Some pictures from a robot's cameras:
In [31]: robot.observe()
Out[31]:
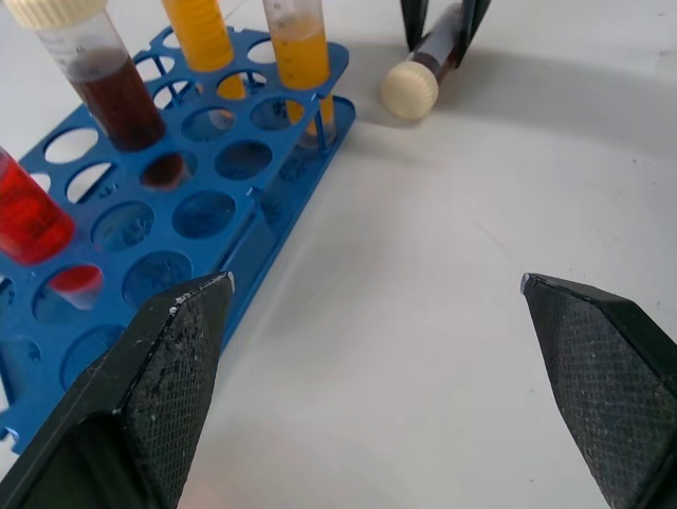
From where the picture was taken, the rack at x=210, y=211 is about 192 mm away.
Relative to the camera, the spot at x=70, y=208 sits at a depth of 185 mm.
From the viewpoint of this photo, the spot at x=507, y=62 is 287 mm away.
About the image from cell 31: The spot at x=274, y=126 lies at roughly 221 mm from the camera.
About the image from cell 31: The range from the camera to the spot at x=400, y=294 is 199 mm.
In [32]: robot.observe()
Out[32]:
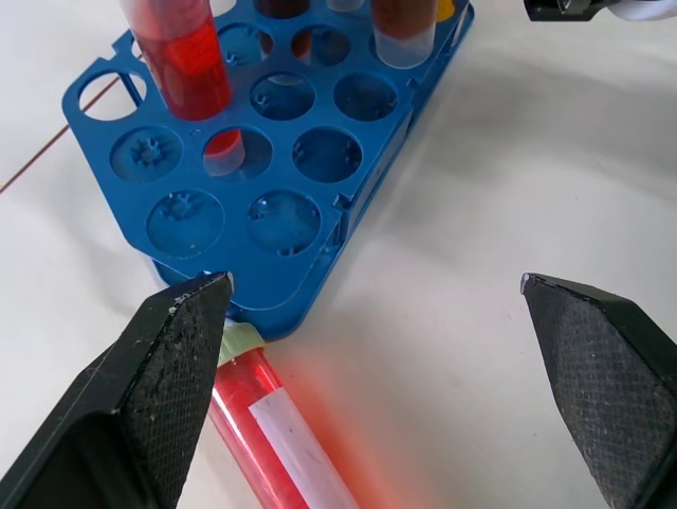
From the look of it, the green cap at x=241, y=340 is 162 mm from the camera.
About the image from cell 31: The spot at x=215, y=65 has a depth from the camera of 238 mm.
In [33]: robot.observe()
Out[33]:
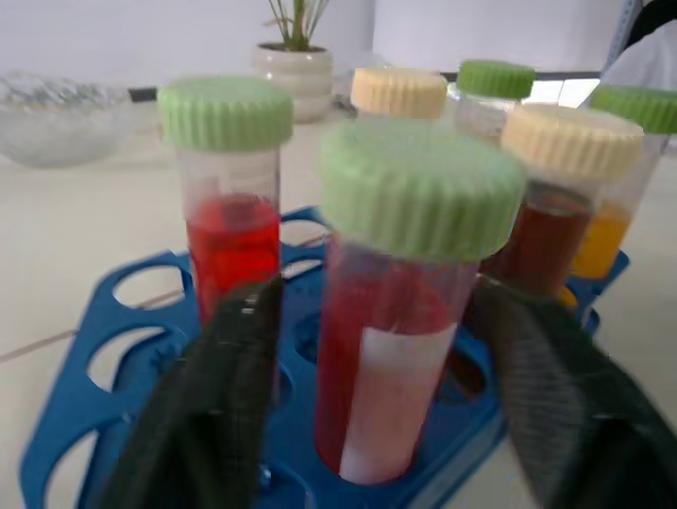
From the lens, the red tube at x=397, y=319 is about 73 mm away.
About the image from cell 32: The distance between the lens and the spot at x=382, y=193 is 212 mm.
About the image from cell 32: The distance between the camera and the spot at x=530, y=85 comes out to 243 mm.
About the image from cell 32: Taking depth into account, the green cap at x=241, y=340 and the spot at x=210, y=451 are 46 mm apart.
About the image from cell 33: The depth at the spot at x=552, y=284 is 132 mm.
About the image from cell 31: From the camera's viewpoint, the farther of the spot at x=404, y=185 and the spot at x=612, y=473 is the spot at x=404, y=185.
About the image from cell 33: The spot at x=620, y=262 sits 187 mm from the camera.
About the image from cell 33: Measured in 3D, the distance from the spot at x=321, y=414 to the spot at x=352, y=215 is 52 mm.
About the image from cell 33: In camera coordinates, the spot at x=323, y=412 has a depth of 94 mm.
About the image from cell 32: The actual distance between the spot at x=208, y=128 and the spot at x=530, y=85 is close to 189 mm.
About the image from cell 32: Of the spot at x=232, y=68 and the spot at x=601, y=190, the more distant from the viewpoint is the spot at x=601, y=190.
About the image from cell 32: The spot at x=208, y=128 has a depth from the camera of 168 mm.
